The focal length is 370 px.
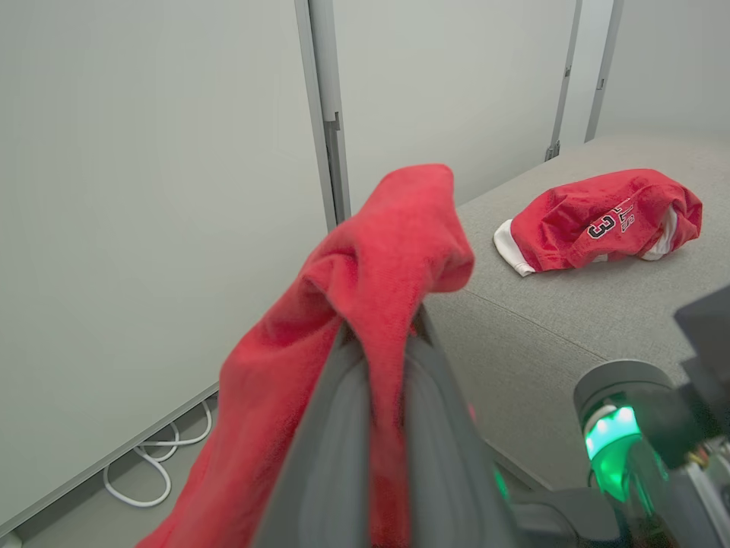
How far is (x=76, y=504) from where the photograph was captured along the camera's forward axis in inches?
25.60

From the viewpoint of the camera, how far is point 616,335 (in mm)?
374

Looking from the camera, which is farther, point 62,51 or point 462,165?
point 462,165

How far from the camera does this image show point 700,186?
60.7cm

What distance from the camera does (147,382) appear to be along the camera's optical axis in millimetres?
643

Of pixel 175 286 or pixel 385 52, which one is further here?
pixel 385 52

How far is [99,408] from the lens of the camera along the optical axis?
0.601m

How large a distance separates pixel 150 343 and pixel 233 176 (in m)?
0.301

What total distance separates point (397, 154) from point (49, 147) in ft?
2.035

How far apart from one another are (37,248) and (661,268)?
2.546 feet

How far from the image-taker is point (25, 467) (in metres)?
0.554

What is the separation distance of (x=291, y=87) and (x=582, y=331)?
573 mm

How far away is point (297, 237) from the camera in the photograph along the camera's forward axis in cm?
75.1

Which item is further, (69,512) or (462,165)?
(462,165)

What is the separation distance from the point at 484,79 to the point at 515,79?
0.170 m

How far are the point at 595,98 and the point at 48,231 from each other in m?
1.552

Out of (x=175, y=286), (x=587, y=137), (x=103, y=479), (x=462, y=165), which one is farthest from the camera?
(x=587, y=137)

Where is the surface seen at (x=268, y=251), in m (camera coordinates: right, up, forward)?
(-0.181, 0.043, 0.714)

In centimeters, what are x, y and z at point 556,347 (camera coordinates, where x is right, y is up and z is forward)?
(21.4, -8.2, 40.0)

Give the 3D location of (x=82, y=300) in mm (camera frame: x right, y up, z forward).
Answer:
(-386, -36, 530)

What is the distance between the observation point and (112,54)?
45.2cm

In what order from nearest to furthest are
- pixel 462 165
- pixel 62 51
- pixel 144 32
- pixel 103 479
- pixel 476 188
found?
pixel 62 51
pixel 144 32
pixel 103 479
pixel 462 165
pixel 476 188

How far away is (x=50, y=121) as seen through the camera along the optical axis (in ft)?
1.435
